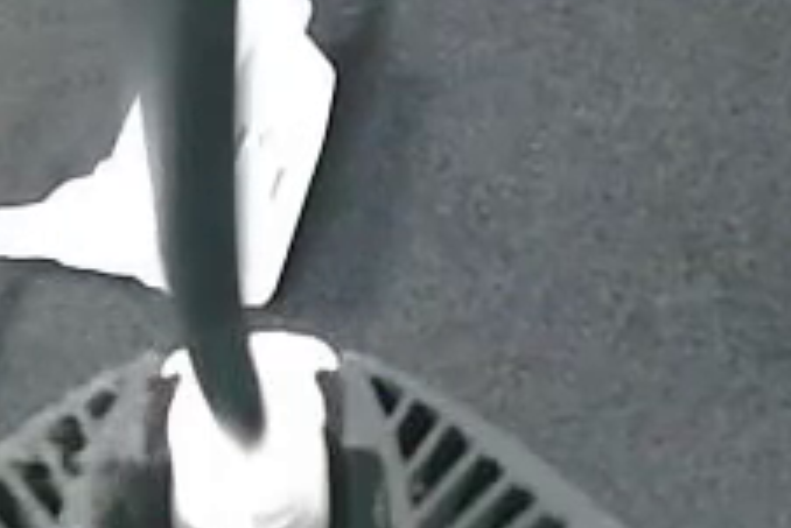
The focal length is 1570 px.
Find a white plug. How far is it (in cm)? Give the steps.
Position in the image: (250, 508)
Opposite edges: (173, 494), (330, 494)
Size in pixels = 330 − 173 = 157 px
Real size ≈ 1.2 cm
Depth = focal length × real size / size in pixels = 1570 × 1.2 / 157 = 12.0 cm
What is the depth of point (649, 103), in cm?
24.5
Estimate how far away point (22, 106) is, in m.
0.300
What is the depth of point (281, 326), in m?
0.249
